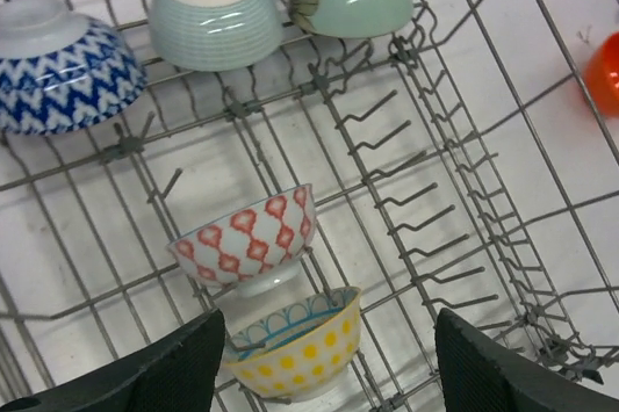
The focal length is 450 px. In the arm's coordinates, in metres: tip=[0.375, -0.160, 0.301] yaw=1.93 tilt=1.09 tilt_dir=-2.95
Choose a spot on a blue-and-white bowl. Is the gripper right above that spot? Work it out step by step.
Blue-and-white bowl: at (52, 71)
Spot straight below the gripper: (260, 351)
Error right in the image ≈ -0.140 m
Error up in the image ≈ 0.174 m
Image right, in the arm's axes = (cos(yaw), sin(yaw)) = (cos(1.93), sin(1.93)) = (-0.352, 0.936)
Image up, in the arm's axes = (-sin(yaw), cos(yaw)) = (-0.936, -0.352)
Move = error right × image right + error up × image up = -0.140 × (-0.352, 0.936) + 0.174 × (-0.936, -0.352) = (-0.114, -0.192) m
Target = tip + move = (0.375, -0.160) + (-0.114, -0.192) = (0.261, -0.352) m
Distance to move = √((-0.114)² + (-0.192)²) = 0.223 m
Lined up (within 0.02 m)? 0.223 ≥ 0.02, so no
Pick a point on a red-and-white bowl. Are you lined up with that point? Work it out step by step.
Red-and-white bowl: at (247, 238)
Spot straight below the gripper: (260, 351)
Error right in the image ≈ -0.014 m
Error up in the image ≈ 0.069 m
Image right, in the arm's axes = (cos(yaw), sin(yaw)) = (cos(1.93), sin(1.93)) = (-0.352, 0.936)
Image up, in the arm's axes = (-sin(yaw), cos(yaw)) = (-0.936, -0.352)
Move = error right × image right + error up × image up = -0.014 × (-0.352, 0.936) + 0.069 × (-0.936, -0.352) = (-0.060, -0.037) m
Target = tip + move = (0.375, -0.160) + (-0.060, -0.037) = (0.315, -0.197) m
Distance to move = √((-0.060)² + (-0.037)²) = 0.070 m
Lined up (within 0.02 m)? 0.070 ≥ 0.02, so no
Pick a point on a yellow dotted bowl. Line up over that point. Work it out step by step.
Yellow dotted bowl: at (302, 349)
Spot straight below the gripper: (260, 351)
Error right in the image ≈ 0.026 m
Error up in the image ≈ 0.001 m
Image right, in the arm's axes = (cos(yaw), sin(yaw)) = (cos(1.93), sin(1.93)) = (-0.352, 0.936)
Image up, in the arm's axes = (-sin(yaw), cos(yaw)) = (-0.936, -0.352)
Move = error right × image right + error up × image up = 0.026 × (-0.352, 0.936) + 0.001 × (-0.936, -0.352) = (-0.010, 0.024) m
Target = tip + move = (0.375, -0.160) + (-0.010, 0.024) = (0.365, -0.136) m
Distance to move = √((-0.010)² + 0.024²) = 0.026 m
Lined up to begin with (within 0.02 m)? 0.026 ≥ 0.02, so no
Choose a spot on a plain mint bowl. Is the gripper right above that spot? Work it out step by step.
Plain mint bowl: at (352, 4)
Spot straight below the gripper: (260, 351)
Error right in the image ≈ 0.064 m
Error up in the image ≈ 0.287 m
Image right, in the arm's axes = (cos(yaw), sin(yaw)) = (cos(1.93), sin(1.93)) = (-0.352, 0.936)
Image up, in the arm's axes = (-sin(yaw), cos(yaw)) = (-0.936, -0.352)
Move = error right × image right + error up × image up = 0.064 × (-0.352, 0.936) + 0.287 × (-0.936, -0.352) = (-0.291, -0.041) m
Target = tip + move = (0.375, -0.160) + (-0.291, -0.041) = (0.084, -0.201) m
Distance to move = √((-0.291)² + (-0.041)²) = 0.294 m
Lined up (within 0.02 m)? 0.294 ≥ 0.02, so no
